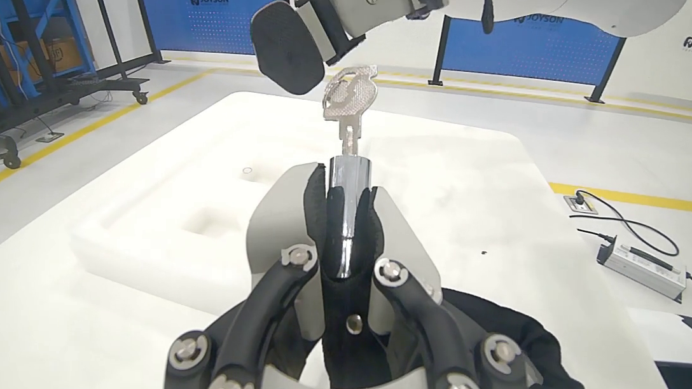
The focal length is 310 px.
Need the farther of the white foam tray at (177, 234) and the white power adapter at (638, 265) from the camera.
the white power adapter
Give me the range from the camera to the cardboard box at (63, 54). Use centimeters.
about 232.1 centimetres
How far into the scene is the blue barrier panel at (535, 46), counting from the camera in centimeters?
about 258.4 centimetres
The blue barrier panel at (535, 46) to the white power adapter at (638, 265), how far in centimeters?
about 228.4 centimetres
